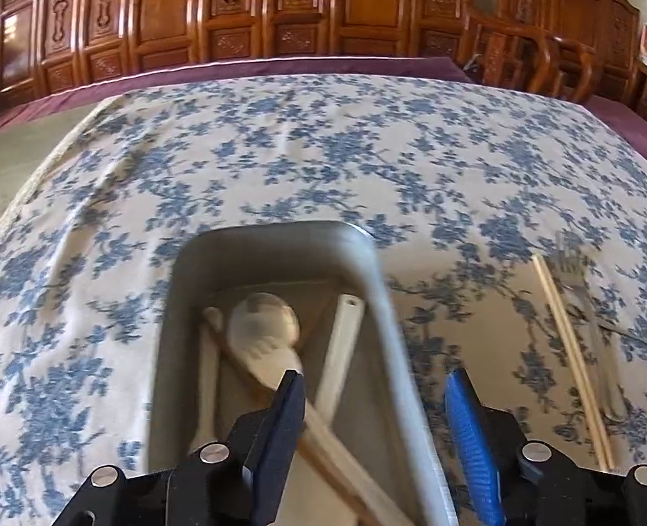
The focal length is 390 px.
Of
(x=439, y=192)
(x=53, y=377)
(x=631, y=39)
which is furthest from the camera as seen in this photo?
(x=631, y=39)

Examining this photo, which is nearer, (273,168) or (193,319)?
(193,319)

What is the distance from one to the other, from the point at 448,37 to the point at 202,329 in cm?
129.7

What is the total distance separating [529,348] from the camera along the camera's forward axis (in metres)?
0.233

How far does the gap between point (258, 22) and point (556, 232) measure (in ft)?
3.823

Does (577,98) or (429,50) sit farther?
(429,50)

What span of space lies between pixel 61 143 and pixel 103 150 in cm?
11.6

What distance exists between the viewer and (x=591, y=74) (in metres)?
0.663

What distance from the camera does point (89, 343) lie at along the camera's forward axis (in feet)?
0.773

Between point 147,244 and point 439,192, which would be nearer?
point 147,244

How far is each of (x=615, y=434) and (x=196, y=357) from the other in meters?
0.274

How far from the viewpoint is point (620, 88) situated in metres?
1.136

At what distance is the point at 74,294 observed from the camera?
26.8cm

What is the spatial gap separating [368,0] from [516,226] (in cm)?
110.7

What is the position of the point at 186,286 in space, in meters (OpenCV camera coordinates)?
(-0.085, 0.014, 0.227)

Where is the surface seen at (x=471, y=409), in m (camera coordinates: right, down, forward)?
(0.037, 0.037, 0.088)

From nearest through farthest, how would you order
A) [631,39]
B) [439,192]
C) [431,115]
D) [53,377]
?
[53,377] → [439,192] → [431,115] → [631,39]

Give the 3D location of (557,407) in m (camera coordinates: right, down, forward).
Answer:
(0.146, 0.091, 0.199)

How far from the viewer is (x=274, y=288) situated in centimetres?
26.7

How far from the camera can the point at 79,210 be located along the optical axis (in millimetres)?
337

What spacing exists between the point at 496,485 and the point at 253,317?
0.603 ft

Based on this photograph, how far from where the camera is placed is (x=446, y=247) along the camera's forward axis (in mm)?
305

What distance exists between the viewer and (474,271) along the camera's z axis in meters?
0.286
